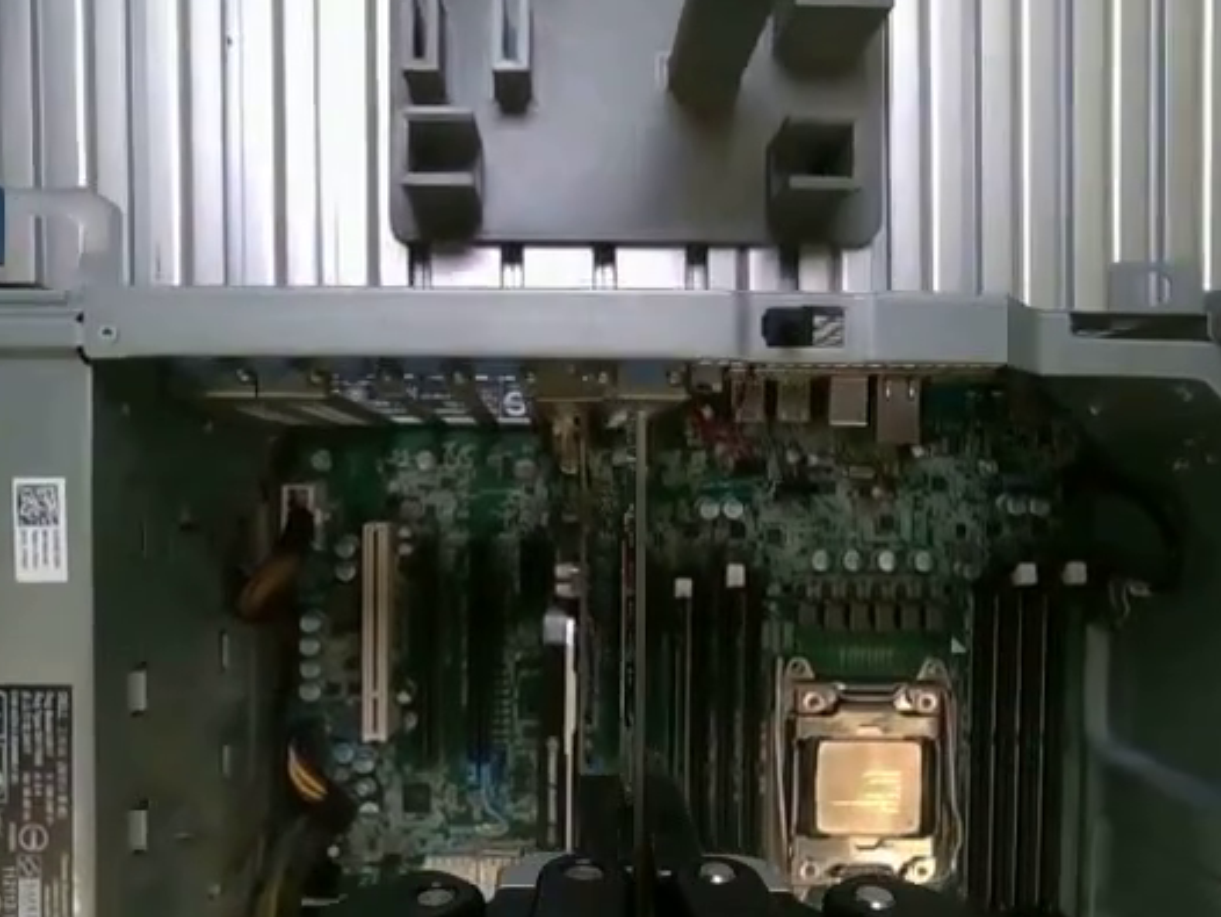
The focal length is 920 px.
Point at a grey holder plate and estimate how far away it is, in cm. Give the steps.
Location: (544, 131)
Opposite edges: (393, 102), (883, 102)
Size in the image = 883 - 393 = 490 px
Real size ≈ 20.4 cm
Depth = focal length * real size / size in the image = 920 * 20.4 / 490 = 38.3 cm
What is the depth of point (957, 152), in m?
0.390
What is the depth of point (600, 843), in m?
0.121
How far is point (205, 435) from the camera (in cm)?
29.2
